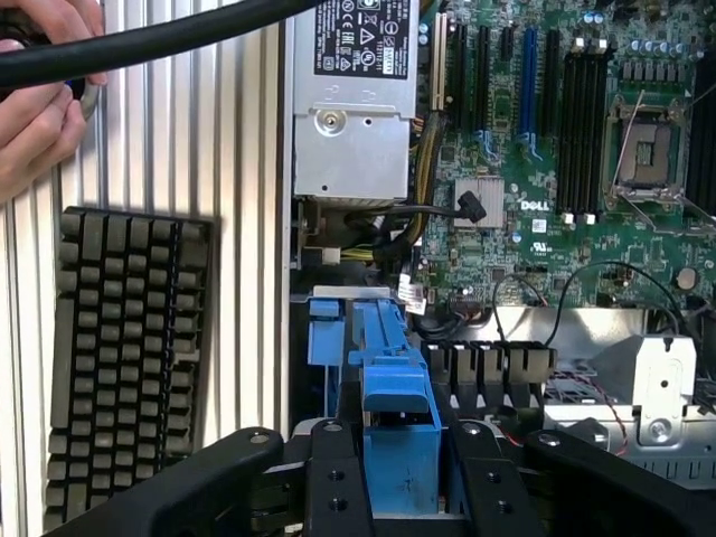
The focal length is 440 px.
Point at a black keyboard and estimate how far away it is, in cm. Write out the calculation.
Position in the image: (132, 271)
Edges: (54, 368), (198, 379)
Span in the image = sqrt((198 - 54)**2 + (379 - 368)**2) = 144 px
True span ~ 12.1 cm
Depth = focal length * true span / span in the image = 440 * 12.1 / 144 = 37.0 cm
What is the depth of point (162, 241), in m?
0.370
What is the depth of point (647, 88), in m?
0.395
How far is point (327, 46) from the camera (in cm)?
23.4
